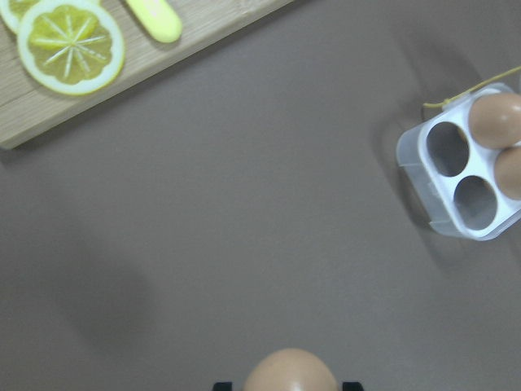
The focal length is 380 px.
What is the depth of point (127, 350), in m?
0.254
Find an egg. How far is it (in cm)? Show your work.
Position in the image: (494, 116)
Edge pixels: (494, 94), (494, 148)
Size in pixels = 148 - 94 = 54 px
Physical size: about 4.1 cm
Depth = focal length * physical size / size in pixels = 380 * 4.1 / 54 = 28.9 cm
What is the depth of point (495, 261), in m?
0.330
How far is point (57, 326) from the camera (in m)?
0.245
